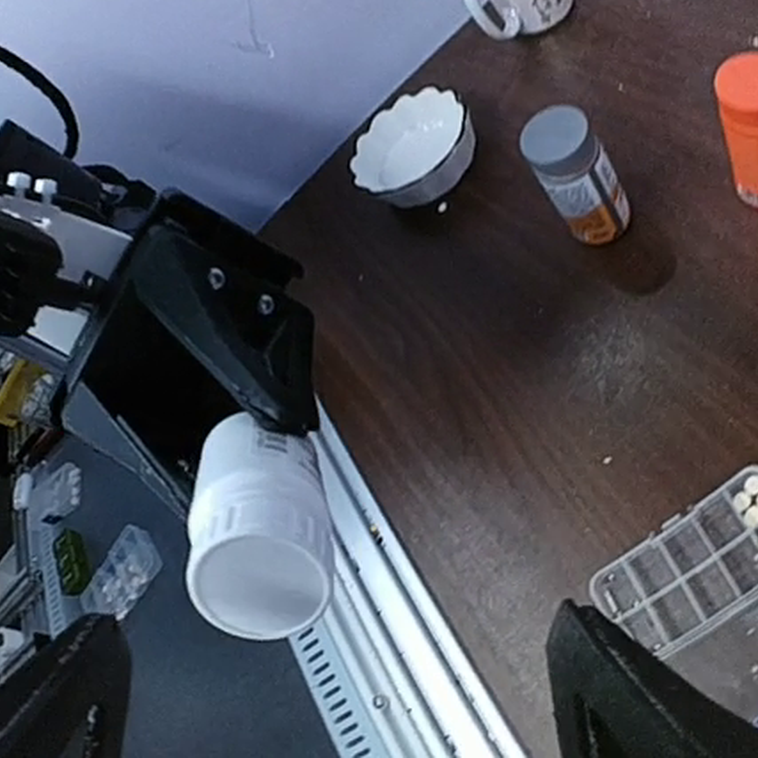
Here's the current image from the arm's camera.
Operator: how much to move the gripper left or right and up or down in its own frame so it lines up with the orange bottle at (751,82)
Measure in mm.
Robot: Right 260 millimeters and up 111 millimeters
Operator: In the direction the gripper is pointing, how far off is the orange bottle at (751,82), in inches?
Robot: 10.4 inches
